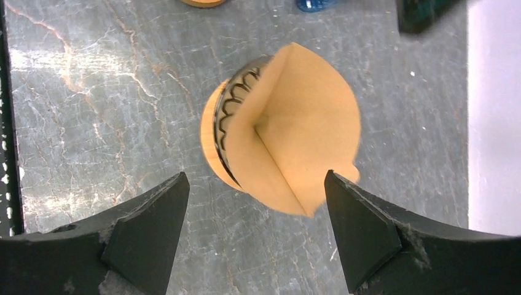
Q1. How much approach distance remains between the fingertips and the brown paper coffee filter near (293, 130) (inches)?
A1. 2.9

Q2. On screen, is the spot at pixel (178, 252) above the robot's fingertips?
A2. no

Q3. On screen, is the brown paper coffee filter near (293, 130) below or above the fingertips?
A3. above

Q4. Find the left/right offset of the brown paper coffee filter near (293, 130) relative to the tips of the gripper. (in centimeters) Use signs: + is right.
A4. 3.1

